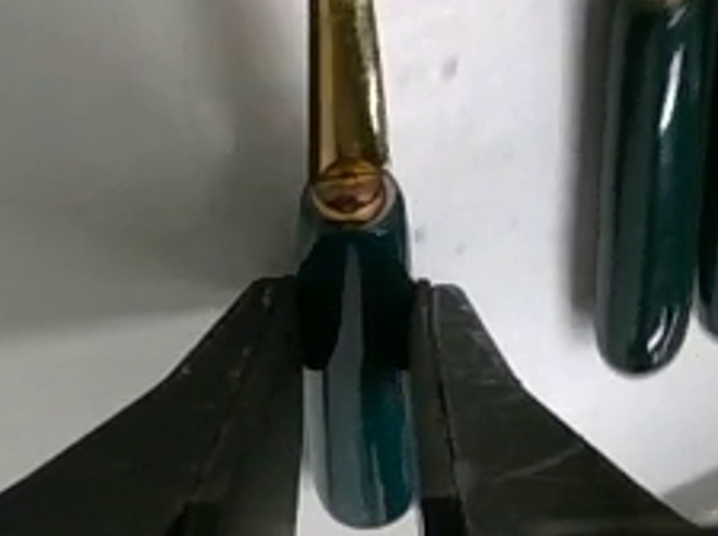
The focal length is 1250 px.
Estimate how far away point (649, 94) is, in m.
0.144
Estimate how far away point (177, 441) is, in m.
0.095
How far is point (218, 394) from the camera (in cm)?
10.6
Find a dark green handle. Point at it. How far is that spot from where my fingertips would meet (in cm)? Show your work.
Where the fingertips would meet: pixel (352, 307), depth: about 14.9 cm
Dark green handle: pixel (658, 33), depth: about 13.6 cm
Ahead = object depth - fingertip depth = 13.6 - 14.9 = -1.3 cm
Right of the fingertips: about 3.4 cm
Down from the fingertips: about -3.1 cm
Straight-line distance = sqrt(ahead^2 + right^2 + down^2) = sqrt((-1.3)^2 + 3.4^2 + (-3.1)^2) = 4.8 cm
